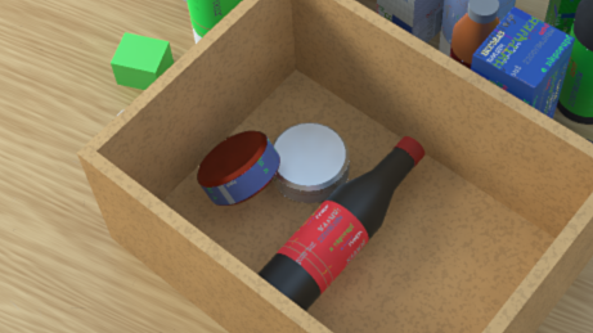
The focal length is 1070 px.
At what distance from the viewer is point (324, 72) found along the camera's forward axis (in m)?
1.188

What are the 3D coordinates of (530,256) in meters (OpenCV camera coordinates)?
(0.238, 0.091, 1.095)

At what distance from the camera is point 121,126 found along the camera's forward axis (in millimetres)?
998

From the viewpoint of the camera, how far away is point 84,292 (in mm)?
1100

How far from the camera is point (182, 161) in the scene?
44.58 inches

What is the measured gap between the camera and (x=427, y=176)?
1148 mm

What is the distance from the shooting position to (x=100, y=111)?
47.86 inches

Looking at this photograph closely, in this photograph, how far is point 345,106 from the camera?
3.938 feet

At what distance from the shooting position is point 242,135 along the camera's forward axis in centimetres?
112.1

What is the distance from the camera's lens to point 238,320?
101.2cm

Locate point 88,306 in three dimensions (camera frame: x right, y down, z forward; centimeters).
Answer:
(-21.1, 14.2, 109.2)

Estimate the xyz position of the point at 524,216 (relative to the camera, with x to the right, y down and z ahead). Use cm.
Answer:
(23.6, 5.2, 111.6)
